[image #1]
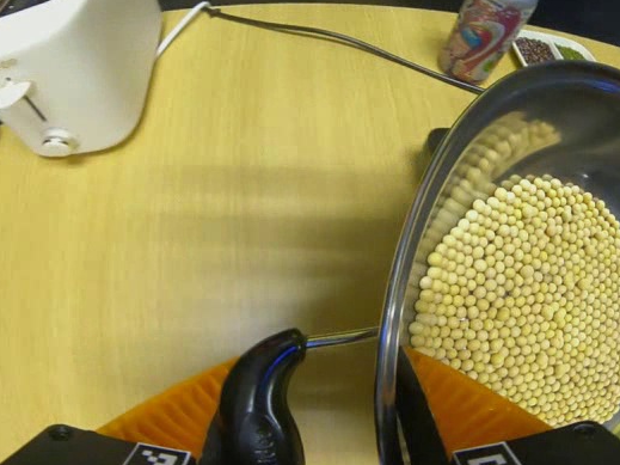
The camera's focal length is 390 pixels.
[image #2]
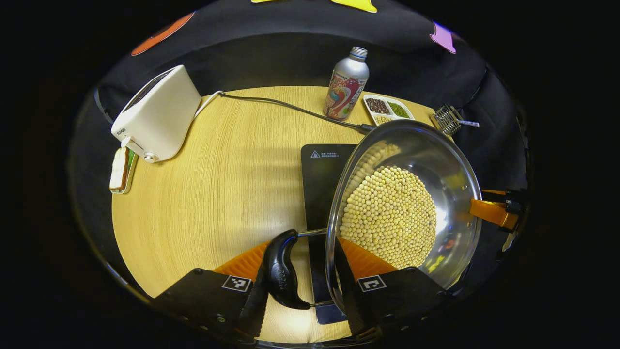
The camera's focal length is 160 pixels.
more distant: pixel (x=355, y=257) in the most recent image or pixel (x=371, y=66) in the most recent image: pixel (x=371, y=66) in the most recent image
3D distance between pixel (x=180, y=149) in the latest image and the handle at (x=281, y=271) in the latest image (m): 0.308
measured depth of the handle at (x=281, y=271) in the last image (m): 0.094
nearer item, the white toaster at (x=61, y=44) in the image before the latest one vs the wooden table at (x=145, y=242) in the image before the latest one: white toaster
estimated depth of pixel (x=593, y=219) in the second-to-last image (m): 0.188
